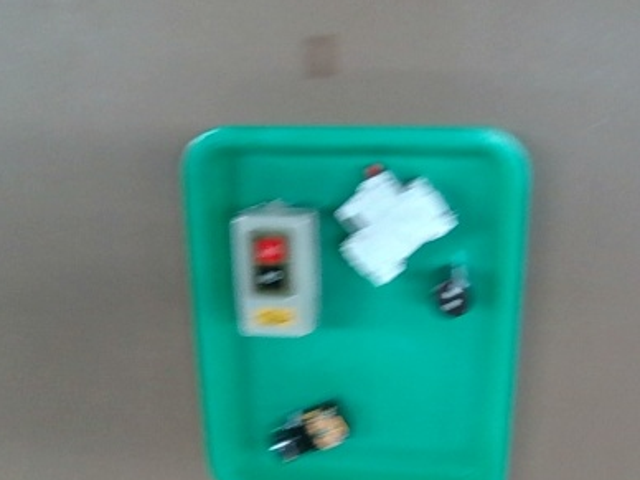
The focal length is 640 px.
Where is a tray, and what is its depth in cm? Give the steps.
Location: (421, 380)
Endpoints: (195, 320), (518, 320)
Span in the image = 518 - 195 = 323 px
Real span ≈ 26.4 cm
Distance = focal length * real span / span in the image = 640 * 26.4 / 323 = 52.3 cm
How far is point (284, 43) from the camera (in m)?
0.480
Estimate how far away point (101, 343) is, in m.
0.588
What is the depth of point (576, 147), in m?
0.478
